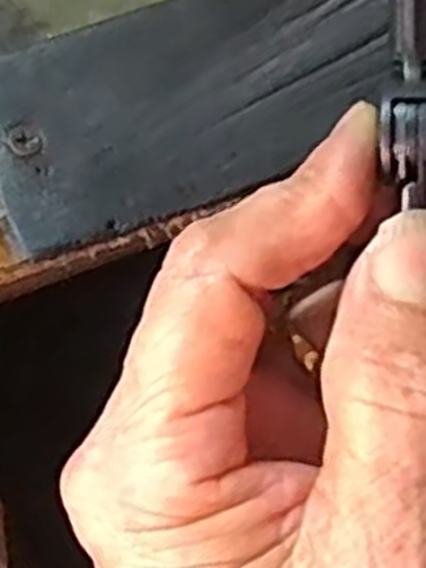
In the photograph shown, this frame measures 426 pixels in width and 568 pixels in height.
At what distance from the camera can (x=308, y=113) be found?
0.729ft

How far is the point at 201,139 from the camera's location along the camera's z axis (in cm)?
21.8

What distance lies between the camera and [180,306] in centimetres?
15.5

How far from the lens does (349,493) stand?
6.10 inches

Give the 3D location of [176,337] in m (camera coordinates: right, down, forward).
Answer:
(-0.006, 0.008, 0.154)

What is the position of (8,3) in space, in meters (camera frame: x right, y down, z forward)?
(-0.050, -0.069, 0.224)

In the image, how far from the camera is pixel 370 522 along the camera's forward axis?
15.2 centimetres

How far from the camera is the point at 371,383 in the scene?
155 mm

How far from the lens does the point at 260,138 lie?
0.722 ft

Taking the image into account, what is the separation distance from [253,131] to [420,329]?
78mm

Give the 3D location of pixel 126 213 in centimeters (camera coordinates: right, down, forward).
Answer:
(-2.0, -1.6, 21.3)

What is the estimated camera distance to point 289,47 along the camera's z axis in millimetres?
224

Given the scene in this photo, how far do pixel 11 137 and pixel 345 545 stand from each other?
4.45 inches

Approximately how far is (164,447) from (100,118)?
0.09 meters

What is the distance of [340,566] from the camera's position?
6.00 inches

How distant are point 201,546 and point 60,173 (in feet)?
0.31
